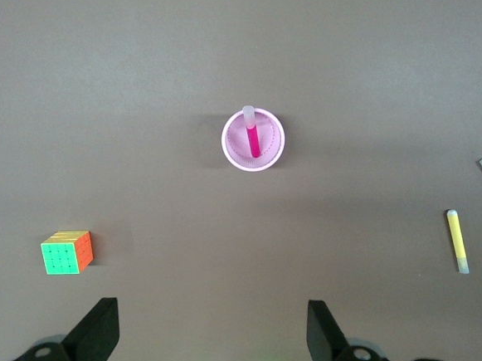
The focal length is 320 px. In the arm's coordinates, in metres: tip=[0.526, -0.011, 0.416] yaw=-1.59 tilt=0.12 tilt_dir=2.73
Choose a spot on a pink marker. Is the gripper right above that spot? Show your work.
Pink marker: pixel (250, 119)
Spot straight below the gripper: (237, 186)
Gap right in the image ≈ 0.023 m
Gap up in the image ≈ 0.111 m
Image right, in the arm's axes = (cos(yaw), sin(yaw)) = (cos(-1.59), sin(-1.59)) = (-0.019, -1.000)
Image up, in the arm's axes = (-sin(yaw), cos(yaw)) = (1.000, -0.019)
Move = gap right · image right + gap up · image up = 0.023 · (-0.019, -1.000) + 0.111 · (1.000, -0.019) = (0.111, -0.025) m
Target = tip + move = (0.526, -0.011) + (0.111, -0.025) = (0.637, -0.036) m
Length of the move = √(0.111² + (-0.025)²) = 0.114 m
Lined up (within 0.02 m)? 0.114 ≥ 0.02, so no
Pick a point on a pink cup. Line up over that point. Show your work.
Pink cup: pixel (235, 142)
Spot straight below the gripper: (237, 186)
Gap right in the image ≈ -0.001 m
Gap up in the image ≈ 0.078 m
Image right, in the arm's axes = (cos(yaw), sin(yaw)) = (cos(-1.59), sin(-1.59)) = (-0.019, -1.000)
Image up, in the arm's axes = (-sin(yaw), cos(yaw)) = (1.000, -0.019)
Move = gap right · image right + gap up · image up = -0.001 · (-0.019, -1.000) + 0.078 · (1.000, -0.019) = (0.078, 0.000) m
Target = tip + move = (0.526, -0.011) + (0.078, 0.000) = (0.604, -0.011) m
Length of the move = √(0.078² + 0.000²) = 0.078 m
Lined up before moving (within 0.02 m)? 0.078 ≥ 0.02, so no
